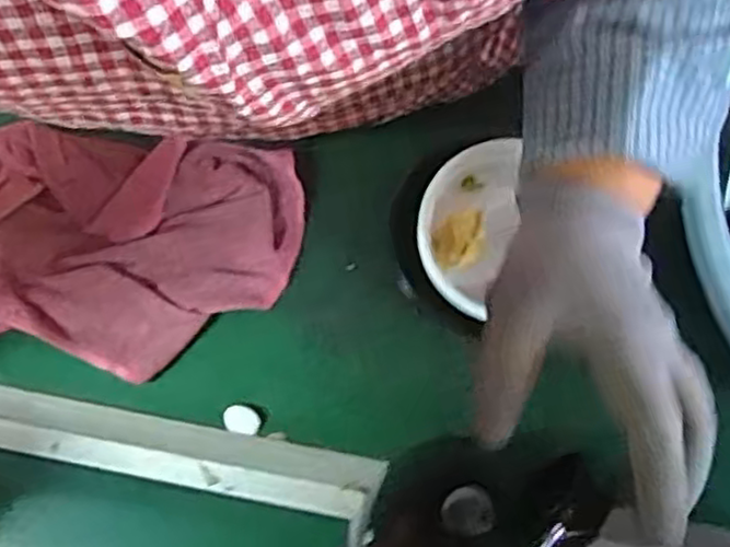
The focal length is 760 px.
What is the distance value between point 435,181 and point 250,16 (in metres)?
0.273

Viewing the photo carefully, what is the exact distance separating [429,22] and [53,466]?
1.325 ft

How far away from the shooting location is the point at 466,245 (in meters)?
0.499

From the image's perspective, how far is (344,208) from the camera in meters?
0.563

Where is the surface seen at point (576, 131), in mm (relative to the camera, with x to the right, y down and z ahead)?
(94, -63, 328)

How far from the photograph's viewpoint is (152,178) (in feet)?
1.884

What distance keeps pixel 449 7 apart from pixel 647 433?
183mm

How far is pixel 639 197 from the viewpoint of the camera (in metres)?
0.343

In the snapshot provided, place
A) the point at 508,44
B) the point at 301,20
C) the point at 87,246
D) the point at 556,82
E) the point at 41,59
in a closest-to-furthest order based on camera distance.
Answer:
1. the point at 301,20
2. the point at 41,59
3. the point at 556,82
4. the point at 508,44
5. the point at 87,246

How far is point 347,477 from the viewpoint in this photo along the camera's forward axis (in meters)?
0.513

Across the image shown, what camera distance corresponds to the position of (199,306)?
549mm

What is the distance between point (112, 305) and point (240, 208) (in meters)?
0.110

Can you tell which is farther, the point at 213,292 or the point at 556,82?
the point at 213,292

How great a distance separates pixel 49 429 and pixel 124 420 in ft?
0.156

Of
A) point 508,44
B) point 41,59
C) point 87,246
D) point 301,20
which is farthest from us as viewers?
point 87,246

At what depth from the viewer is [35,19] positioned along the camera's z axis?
0.917 feet

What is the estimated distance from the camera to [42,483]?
0.533 meters

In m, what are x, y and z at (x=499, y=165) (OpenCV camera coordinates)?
(0.097, -0.077, 0.532)

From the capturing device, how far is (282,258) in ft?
1.818

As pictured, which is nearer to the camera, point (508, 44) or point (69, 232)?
point (508, 44)

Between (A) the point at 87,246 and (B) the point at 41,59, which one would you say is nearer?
(B) the point at 41,59

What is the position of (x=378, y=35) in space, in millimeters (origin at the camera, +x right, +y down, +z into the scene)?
(6, -90, 286)
